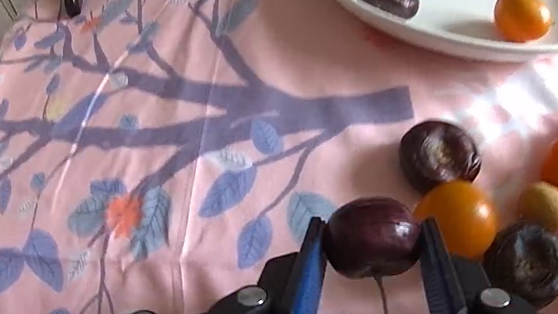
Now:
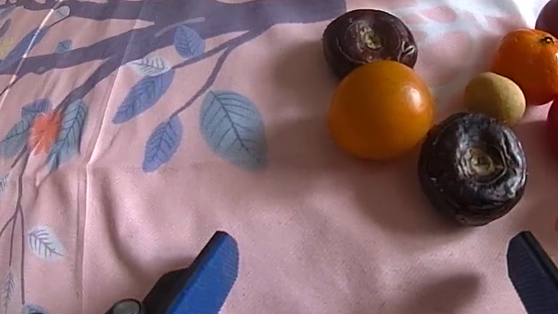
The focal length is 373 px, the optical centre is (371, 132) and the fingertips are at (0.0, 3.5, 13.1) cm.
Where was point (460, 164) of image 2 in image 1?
[518, 270]
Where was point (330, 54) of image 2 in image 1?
[407, 165]
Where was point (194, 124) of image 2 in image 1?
[283, 224]
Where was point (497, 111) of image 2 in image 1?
[547, 221]
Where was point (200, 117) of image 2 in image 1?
[288, 217]
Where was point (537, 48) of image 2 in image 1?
out of view
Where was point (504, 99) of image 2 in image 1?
[553, 210]
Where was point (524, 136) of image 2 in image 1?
out of view
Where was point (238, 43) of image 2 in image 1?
[316, 144]
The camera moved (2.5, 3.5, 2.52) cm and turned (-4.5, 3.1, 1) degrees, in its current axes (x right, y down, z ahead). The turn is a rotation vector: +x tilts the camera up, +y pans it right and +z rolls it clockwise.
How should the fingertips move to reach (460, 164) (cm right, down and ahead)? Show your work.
Same point in image 1: (518, 270)
Lens distortion: too large to triangulate
Depth by eye ~ 12.4 cm
Right of the camera = (x - centre x) * depth / focal length = (460 - 371) * 12.4 / 373 = 3.0 cm
Down from the camera = (y - centre y) * depth / focal length = (164 - 132) * 12.4 / 373 = 1.1 cm
From the fingertips = (right, down, depth) - fingertips = (3.0, 1.1, 12.4) - (0.0, 3.5, 13.1) = (3.0, -2.4, -0.7) cm
Between the fingers? no
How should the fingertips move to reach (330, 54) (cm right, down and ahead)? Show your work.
Same point in image 1: (407, 165)
Lens distortion: small
Corrected for the turn = (407, 165) rotated by (4.5, -3.1, -1) degrees = (387, 135)
Shift in y = 135 - 54 = 81 px
Pixels from centre = 135 - 132 = 3 px
Depth = (focal length * move down - pixels from centre * move ahead) / shift = (373 * 3.5 - 3 * 2.52) / 81 = (1305.5 - 7.56) / 81 = 1297.94 / 81 = 16.0 cm
Right of the camera = (x - centre x) * depth / focal length = (330 - 371) * 16.0 / 373 = -1.8 cm
Down from the camera = (y - centre y) * depth / focal length = (54 - 132) * 16.0 / 373 = -3.3 cm
From the fingertips = (right, down, depth) - fingertips = (-1.8, -3.3, 16.0) - (0.0, 3.5, 13.1) = (-1.8, -6.8, 2.9) cm
Between the fingers? no
